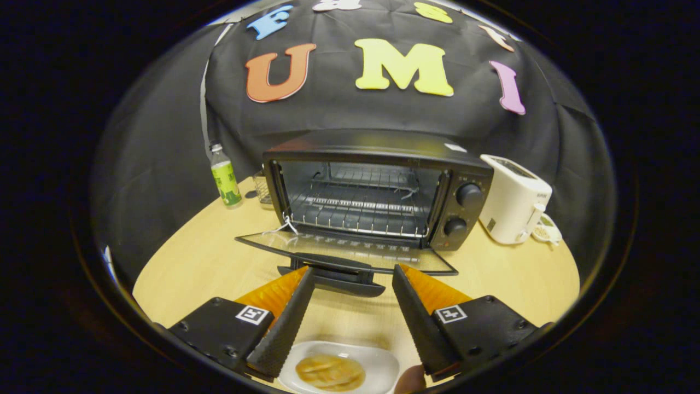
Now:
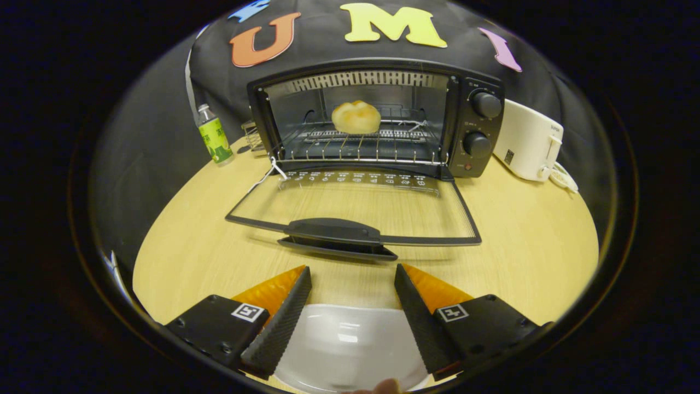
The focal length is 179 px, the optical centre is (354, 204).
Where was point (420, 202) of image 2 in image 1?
hidden
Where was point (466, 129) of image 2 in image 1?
[448, 218]
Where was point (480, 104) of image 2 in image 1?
[464, 198]
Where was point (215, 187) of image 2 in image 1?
[225, 232]
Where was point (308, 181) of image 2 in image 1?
[314, 241]
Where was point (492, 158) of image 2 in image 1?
[476, 226]
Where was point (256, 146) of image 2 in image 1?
[265, 196]
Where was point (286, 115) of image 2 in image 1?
[296, 183]
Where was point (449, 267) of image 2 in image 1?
hidden
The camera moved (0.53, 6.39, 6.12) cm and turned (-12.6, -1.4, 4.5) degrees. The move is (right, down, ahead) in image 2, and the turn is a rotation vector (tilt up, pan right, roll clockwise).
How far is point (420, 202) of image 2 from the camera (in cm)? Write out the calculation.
Same point in image 1: hidden, so can't triangulate
Estimated depth: about 21.8 cm
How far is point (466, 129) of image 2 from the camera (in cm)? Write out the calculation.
Same point in image 1: (448, 218)
Lens distortion: too large to triangulate
Estimated depth: about 16.6 cm
